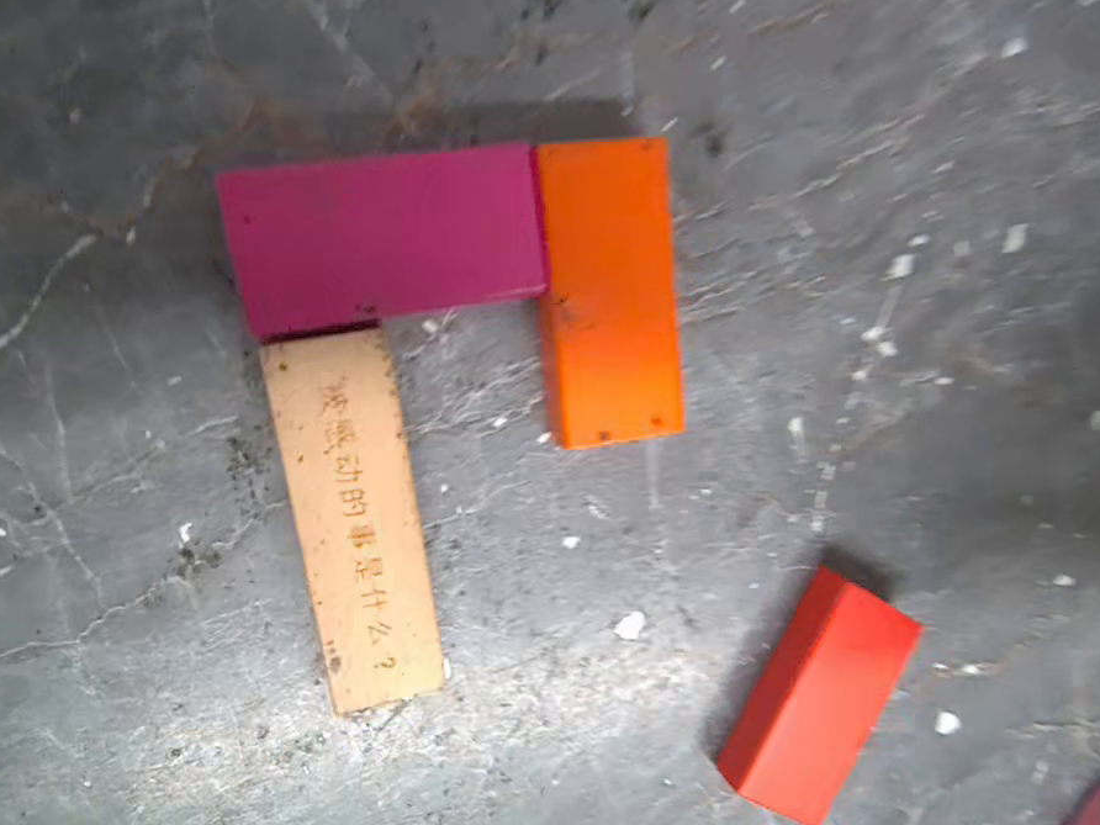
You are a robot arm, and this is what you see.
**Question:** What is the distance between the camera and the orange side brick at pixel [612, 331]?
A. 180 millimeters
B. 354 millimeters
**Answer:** A

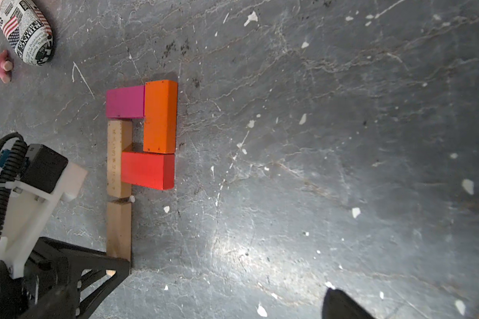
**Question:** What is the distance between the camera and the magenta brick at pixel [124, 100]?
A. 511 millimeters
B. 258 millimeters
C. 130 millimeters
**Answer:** B

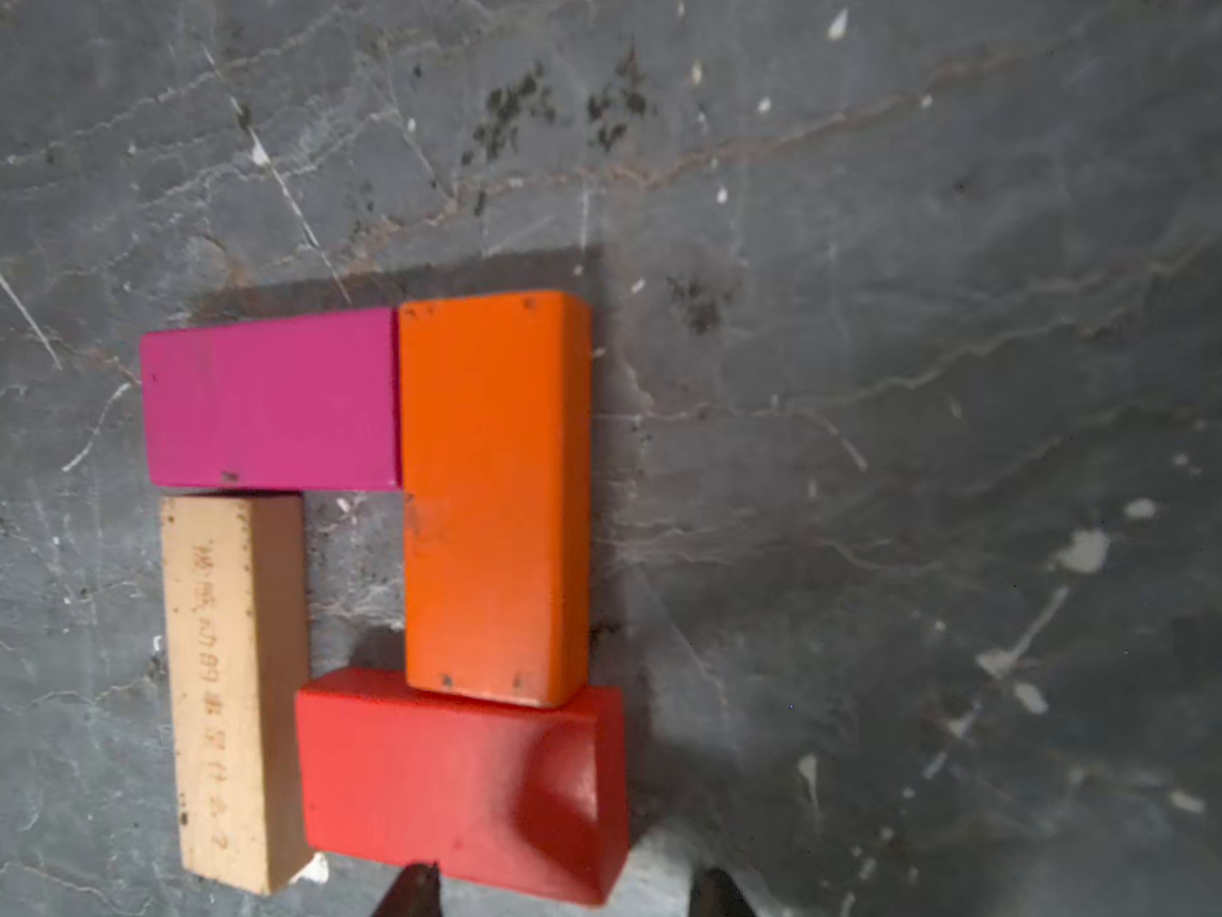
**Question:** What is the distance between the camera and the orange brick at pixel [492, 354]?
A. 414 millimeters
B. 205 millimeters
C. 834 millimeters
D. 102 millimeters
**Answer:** D

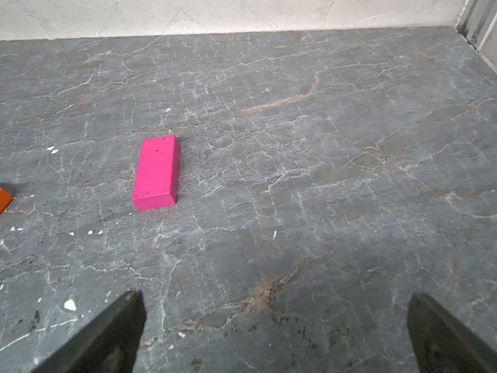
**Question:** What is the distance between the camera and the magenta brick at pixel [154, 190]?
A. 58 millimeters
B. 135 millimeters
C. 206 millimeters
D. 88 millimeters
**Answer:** C

